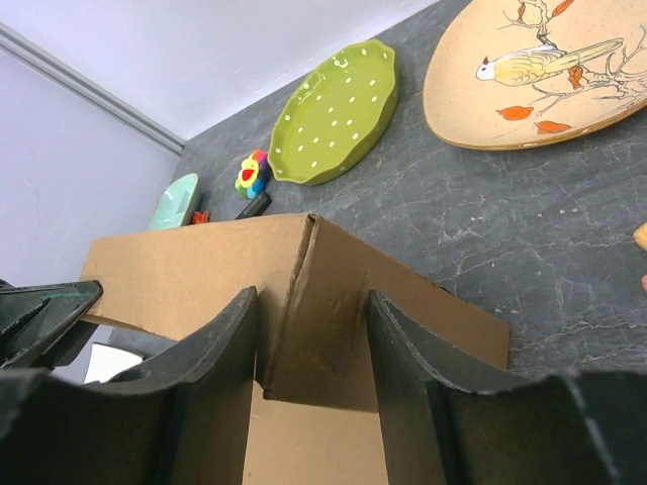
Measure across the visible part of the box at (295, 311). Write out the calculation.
Actual size ≈ 5.6 cm
Opposite edges: (263, 386), (333, 225)
Size in the image = √((333 - 263)² + (386 - 225)²) = 176 px
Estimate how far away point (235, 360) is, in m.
0.101
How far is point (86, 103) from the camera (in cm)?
76.7
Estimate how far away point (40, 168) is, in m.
0.703
